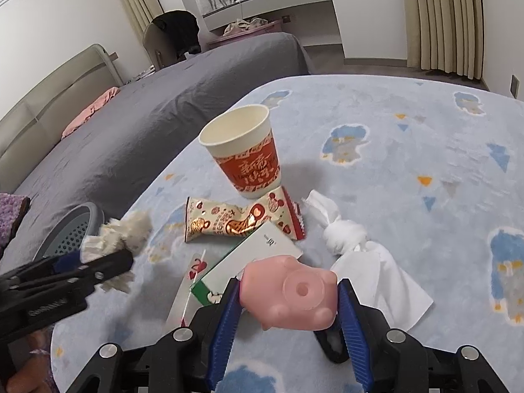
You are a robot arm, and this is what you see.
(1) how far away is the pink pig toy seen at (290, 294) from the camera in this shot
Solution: Its depth is about 0.104 m.
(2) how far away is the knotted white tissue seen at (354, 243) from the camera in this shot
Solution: Its depth is about 0.178 m.
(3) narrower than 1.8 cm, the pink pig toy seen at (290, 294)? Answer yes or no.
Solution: No.
